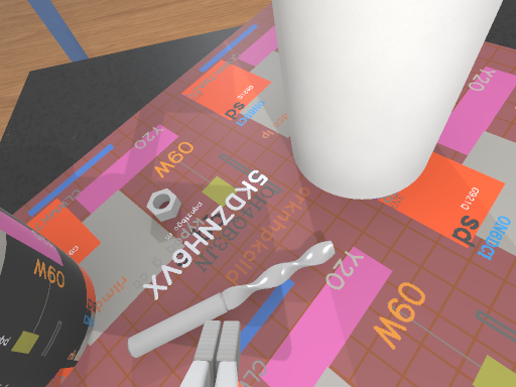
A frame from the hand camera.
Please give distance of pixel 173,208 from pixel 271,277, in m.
0.072
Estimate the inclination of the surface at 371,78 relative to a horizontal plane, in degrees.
89
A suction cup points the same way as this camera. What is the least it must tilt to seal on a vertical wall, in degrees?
57
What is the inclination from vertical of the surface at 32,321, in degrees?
2
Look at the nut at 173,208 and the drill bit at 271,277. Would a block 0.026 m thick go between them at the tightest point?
Yes
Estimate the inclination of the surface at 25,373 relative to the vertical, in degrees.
3
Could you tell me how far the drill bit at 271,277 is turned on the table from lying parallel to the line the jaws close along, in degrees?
26
